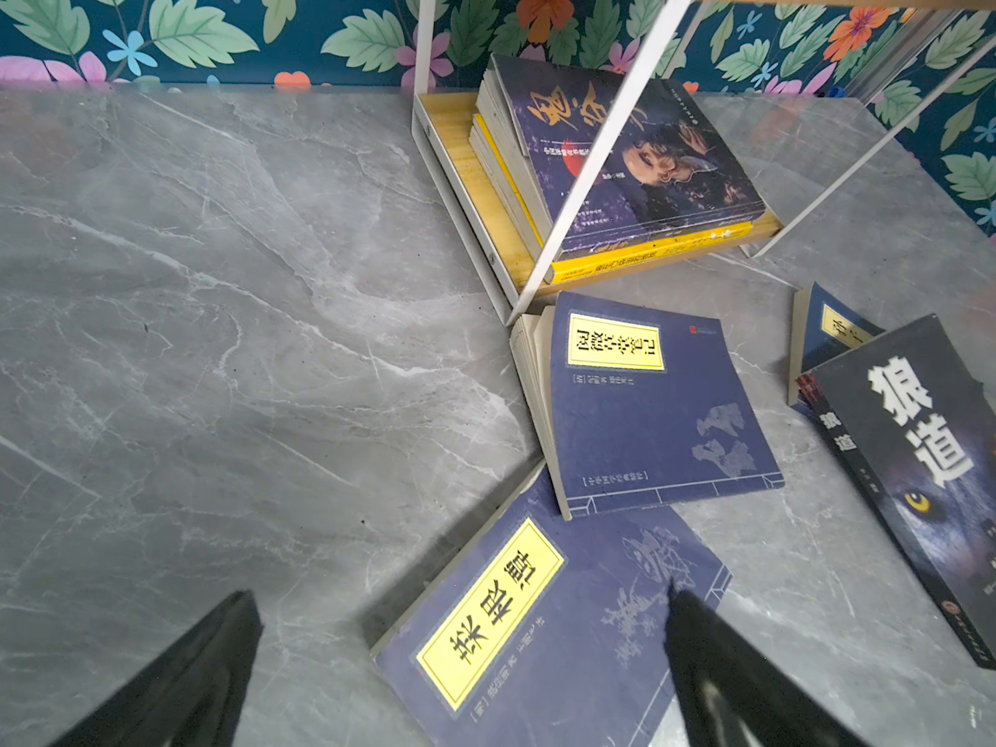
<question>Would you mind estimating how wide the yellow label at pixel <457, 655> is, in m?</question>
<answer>0.031 m or so.</answer>
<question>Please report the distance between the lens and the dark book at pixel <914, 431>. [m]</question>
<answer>Around 0.325 m.</answer>
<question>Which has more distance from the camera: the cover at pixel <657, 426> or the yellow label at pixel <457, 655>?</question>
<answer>The cover is further.</answer>
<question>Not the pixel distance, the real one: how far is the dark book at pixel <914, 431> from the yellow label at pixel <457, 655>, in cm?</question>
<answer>roughly 38.4 cm</answer>
